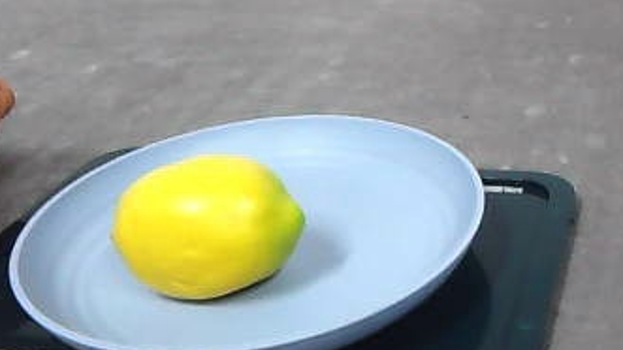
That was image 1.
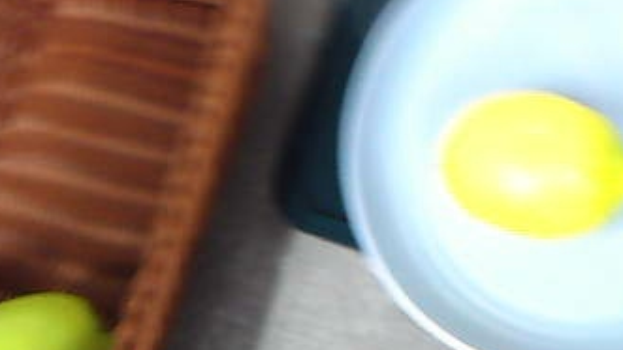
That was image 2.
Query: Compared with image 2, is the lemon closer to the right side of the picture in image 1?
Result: No
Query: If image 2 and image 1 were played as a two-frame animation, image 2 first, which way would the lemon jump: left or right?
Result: Left
